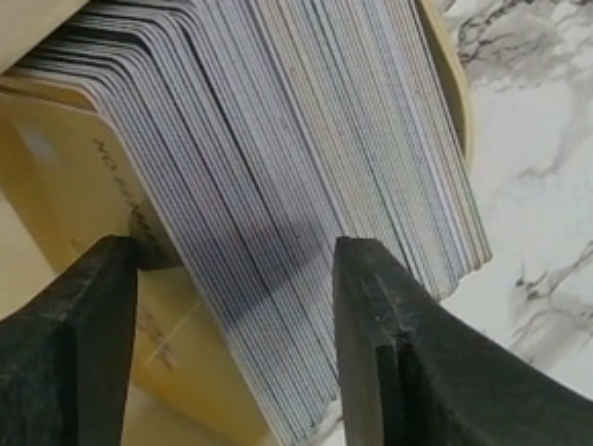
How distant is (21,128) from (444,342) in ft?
0.281

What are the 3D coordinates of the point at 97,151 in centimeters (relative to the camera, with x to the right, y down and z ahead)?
(-3.0, -1.1, 13.5)

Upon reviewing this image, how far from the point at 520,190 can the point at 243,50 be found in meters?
0.169

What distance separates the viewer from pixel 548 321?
318mm

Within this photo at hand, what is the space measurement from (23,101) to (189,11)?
1.31 inches

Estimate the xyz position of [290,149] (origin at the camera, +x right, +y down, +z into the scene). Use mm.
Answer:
(-1, -12, 146)

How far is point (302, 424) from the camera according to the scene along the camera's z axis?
168mm

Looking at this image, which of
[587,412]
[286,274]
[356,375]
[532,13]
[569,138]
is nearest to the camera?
[587,412]

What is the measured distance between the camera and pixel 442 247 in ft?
0.584

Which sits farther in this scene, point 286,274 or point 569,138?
point 569,138

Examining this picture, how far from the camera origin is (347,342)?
0.451 ft

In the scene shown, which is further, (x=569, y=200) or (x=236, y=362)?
(x=569, y=200)

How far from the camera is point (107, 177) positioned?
0.456ft

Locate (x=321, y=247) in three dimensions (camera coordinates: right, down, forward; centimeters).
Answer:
(0.4, 0.4, 15.7)

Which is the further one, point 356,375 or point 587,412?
point 356,375

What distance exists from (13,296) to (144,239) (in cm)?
5.8

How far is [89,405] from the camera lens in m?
0.106

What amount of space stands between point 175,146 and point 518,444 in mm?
80

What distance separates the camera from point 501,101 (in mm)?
266

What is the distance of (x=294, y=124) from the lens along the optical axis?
0.477 ft

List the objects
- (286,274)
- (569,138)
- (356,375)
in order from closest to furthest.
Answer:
(356,375) → (286,274) → (569,138)

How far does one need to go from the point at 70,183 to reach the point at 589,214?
0.214 meters

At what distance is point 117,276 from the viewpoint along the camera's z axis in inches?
5.07
